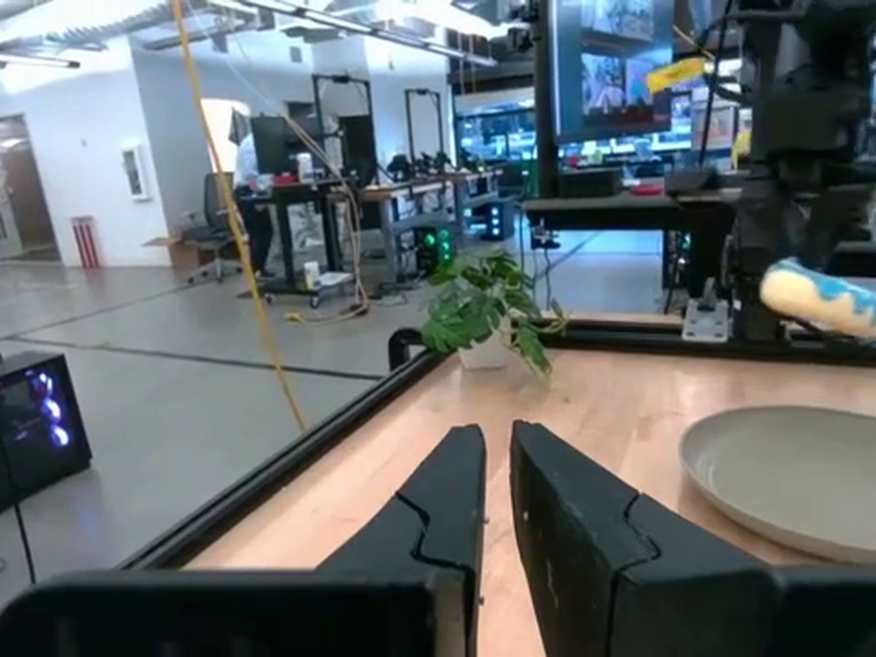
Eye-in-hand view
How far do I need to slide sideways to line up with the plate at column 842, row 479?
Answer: For the plate at column 842, row 479: 28.7 centimeters right.
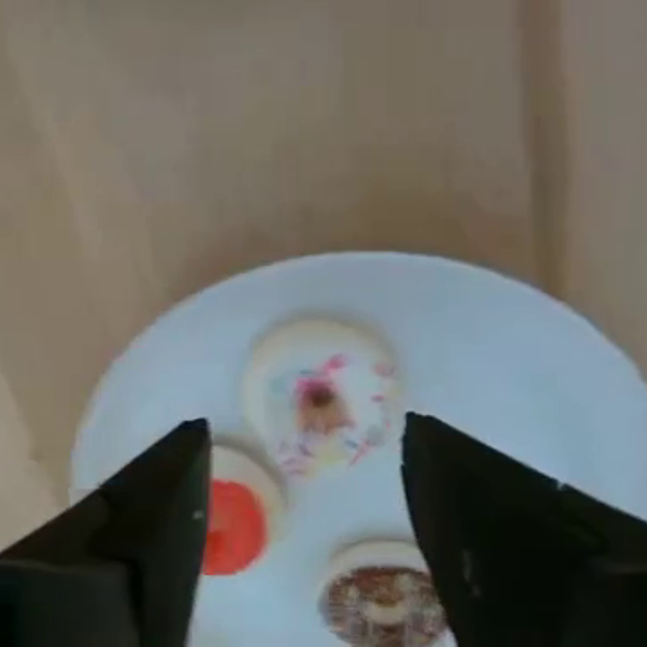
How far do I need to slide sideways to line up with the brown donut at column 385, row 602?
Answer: For the brown donut at column 385, row 602: 4.6 centimeters right.
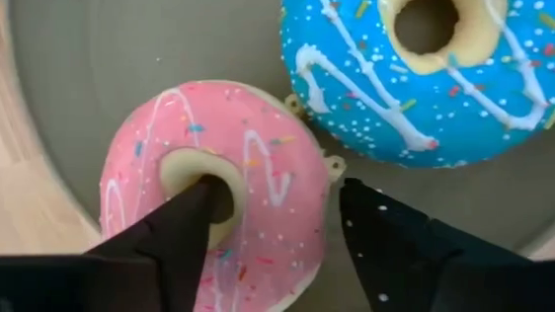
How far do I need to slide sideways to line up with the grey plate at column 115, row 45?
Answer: For the grey plate at column 115, row 45: 6.7 centimeters left.
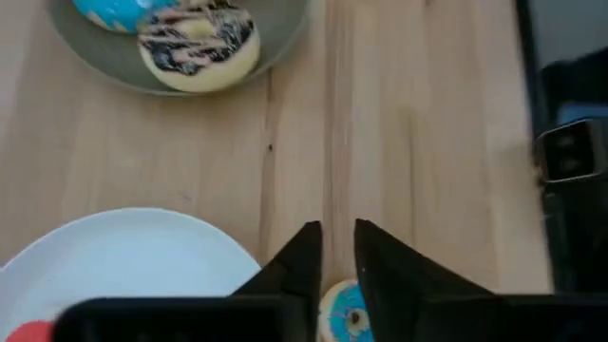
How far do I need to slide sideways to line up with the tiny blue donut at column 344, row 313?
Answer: For the tiny blue donut at column 344, row 313: 1.8 centimeters right.
